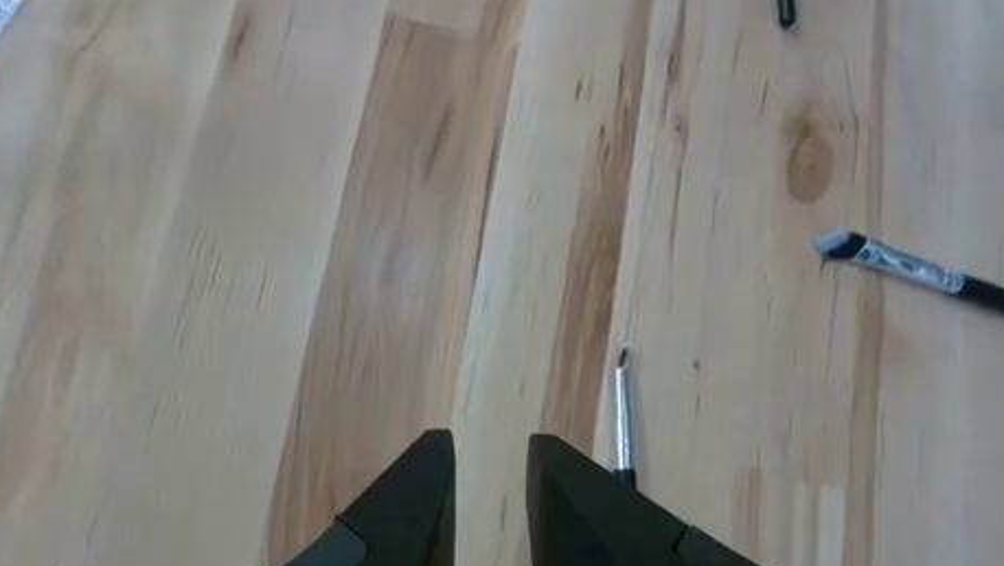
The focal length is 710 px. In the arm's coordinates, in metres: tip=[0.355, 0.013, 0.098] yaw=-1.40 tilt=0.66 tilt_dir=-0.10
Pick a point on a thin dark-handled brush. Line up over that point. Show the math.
Thin dark-handled brush: at (845, 244)
Where the gripper would land: (410, 508)
Gap right in the picture ≈ 0.146 m
Gap up in the picture ≈ 0.087 m
Picture right, in the arm's axes = (cos(yaw), sin(yaw)) = (cos(-1.40), sin(-1.40)) = (0.170, -0.985)
Picture up, in the arm's axes = (-sin(yaw), cos(yaw)) = (0.985, 0.170)
Move = gap right · picture right + gap up · picture up = 0.146 · (0.170, -0.985) + 0.087 · (0.985, 0.170) = (0.111, -0.129) m
Goal = tip + move = (0.355, 0.013) + (0.111, -0.129) = (0.466, -0.116) m
Length of the move = √(0.111² + (-0.129)²) = 0.170 m
Lined up before the move (within 0.02 m)? 0.170 ≥ 0.02, so no
